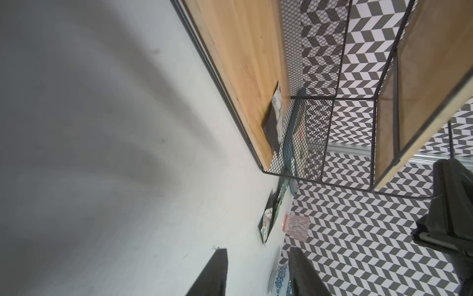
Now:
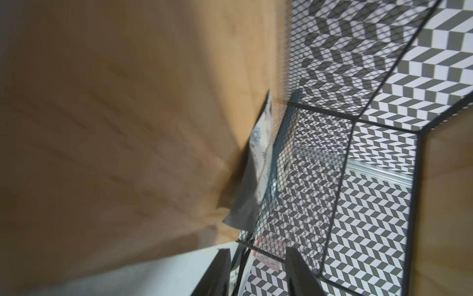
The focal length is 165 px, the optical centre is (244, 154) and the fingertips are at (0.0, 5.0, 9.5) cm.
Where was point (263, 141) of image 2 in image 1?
[277, 104]
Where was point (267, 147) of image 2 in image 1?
[280, 107]
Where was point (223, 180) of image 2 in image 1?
[260, 118]
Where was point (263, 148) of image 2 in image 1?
[278, 107]
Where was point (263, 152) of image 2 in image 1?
[278, 109]
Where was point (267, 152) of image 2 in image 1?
[280, 110]
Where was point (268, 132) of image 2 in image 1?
[280, 100]
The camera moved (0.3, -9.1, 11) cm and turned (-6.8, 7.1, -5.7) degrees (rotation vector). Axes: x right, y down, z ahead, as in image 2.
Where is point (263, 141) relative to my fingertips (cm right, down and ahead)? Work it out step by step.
Match in image 1: (277, 104)
Lens distortion: small, but non-square pixels can throw off triangulation
Depth ≈ 12.7 cm
Right of the camera = (x - centre x) × depth / focal length = (263 - 244) × 12.7 / 165 = 1.5 cm
Down from the camera = (y - centre y) × depth / focal length = (141 - 154) × 12.7 / 165 = -1.0 cm
Offset = (right, down, depth) - fingertips = (1.5, -1.0, 12.7) - (0.0, 5.0, 9.5) = (1.5, -6.0, 3.2) cm
Between the fingers? no
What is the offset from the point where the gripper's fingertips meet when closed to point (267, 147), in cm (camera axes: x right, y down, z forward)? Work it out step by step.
Match in image 1: (280, 107)
Lens distortion: small, but non-square pixels can throw off triangulation
Depth ≈ 13.5 cm
Right of the camera = (x - centre x) × depth / focal length = (267 - 244) × 13.5 / 165 = 1.9 cm
Down from the camera = (y - centre y) × depth / focal length = (147 - 154) × 13.5 / 165 = -0.6 cm
Offset = (right, down, depth) - fingertips = (1.9, -0.6, 13.5) - (0.0, 5.0, 9.5) = (1.9, -5.6, 4.0) cm
Between the fingers? no
